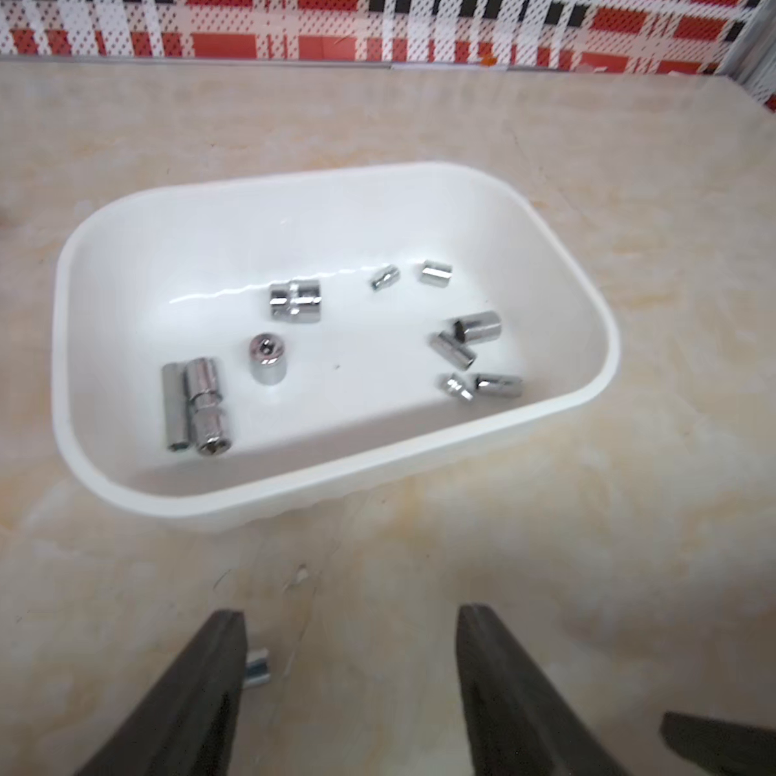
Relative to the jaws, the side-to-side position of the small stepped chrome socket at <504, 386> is 9 centimeters right.
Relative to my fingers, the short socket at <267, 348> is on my left.
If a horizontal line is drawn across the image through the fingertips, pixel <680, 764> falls below it.
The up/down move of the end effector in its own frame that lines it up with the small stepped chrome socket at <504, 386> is 3 centimeters down.
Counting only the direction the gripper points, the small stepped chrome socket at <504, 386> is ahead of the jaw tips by 16 centimeters.
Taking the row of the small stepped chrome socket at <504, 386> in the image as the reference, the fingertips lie below it.
